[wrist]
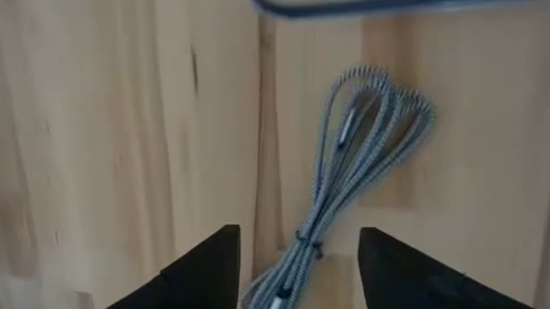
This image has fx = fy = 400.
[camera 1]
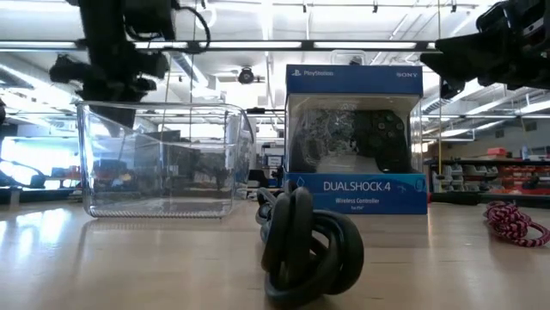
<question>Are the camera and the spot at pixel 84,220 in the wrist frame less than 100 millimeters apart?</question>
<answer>Nope</answer>
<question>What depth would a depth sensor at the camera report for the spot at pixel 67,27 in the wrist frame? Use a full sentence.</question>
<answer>Looking through the camera, the spot at pixel 67,27 in the wrist frame is about 231 millimeters away.</answer>
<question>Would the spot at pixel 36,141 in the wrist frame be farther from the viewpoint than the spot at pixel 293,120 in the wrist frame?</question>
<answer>Yep</answer>
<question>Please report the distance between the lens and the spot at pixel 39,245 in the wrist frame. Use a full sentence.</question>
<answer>The distance from the camera to the spot at pixel 39,245 in the wrist frame comes out to 267 millimeters.</answer>
